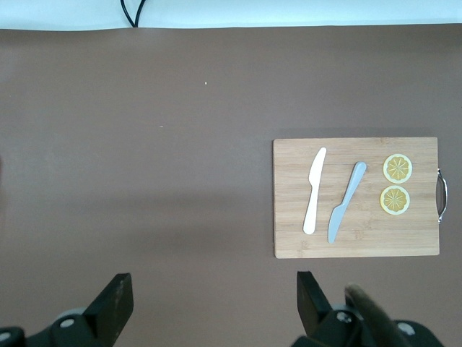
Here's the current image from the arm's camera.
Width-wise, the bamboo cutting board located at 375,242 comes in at 32 centimeters.
